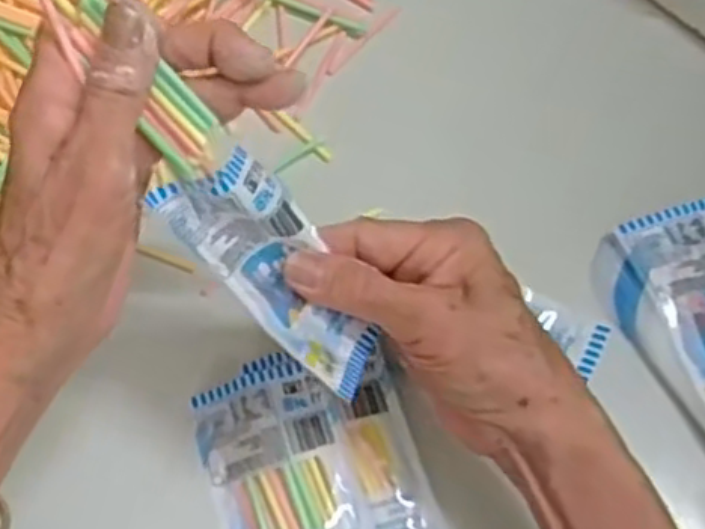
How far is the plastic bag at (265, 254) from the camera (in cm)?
34.5
